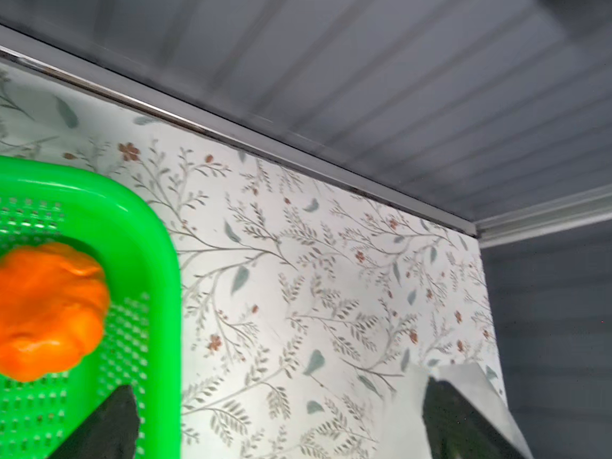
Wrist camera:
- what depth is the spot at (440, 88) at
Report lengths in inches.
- It's 14.8 in away.
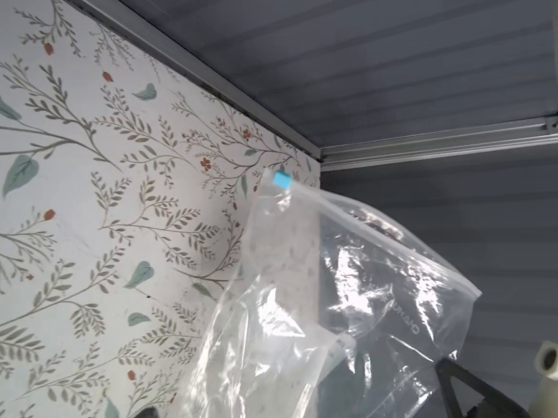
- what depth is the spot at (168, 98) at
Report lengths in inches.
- It's 14.6 in away.
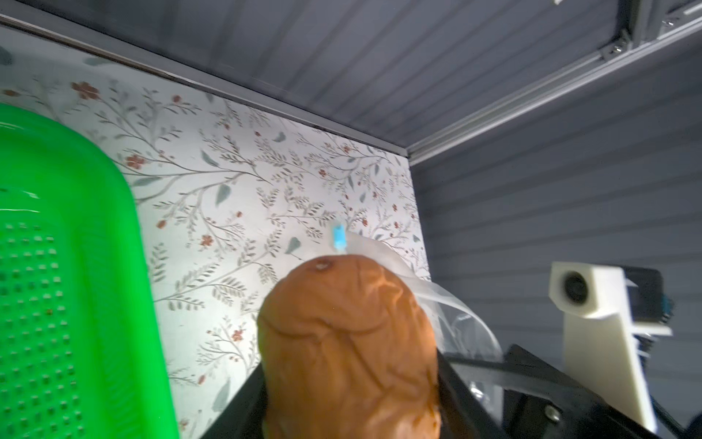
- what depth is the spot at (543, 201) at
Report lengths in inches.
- It's 20.4 in away.
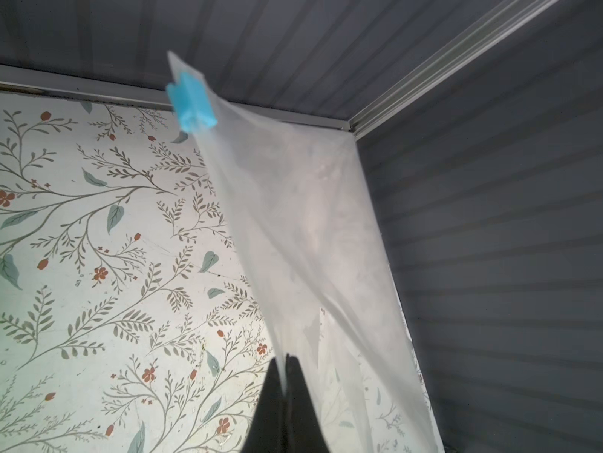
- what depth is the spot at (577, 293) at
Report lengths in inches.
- It's 16.3 in away.
